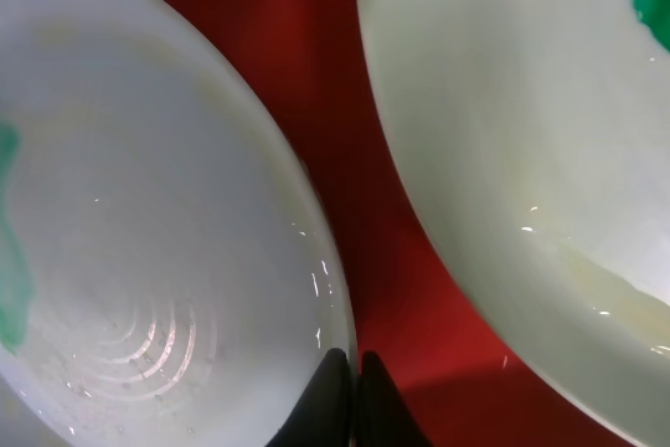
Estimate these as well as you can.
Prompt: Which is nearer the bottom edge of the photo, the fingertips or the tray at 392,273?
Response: the fingertips

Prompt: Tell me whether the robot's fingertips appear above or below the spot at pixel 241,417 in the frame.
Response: above

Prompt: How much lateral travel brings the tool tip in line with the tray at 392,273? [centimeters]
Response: right 1.1 cm

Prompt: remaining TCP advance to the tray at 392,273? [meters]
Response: 0.016 m

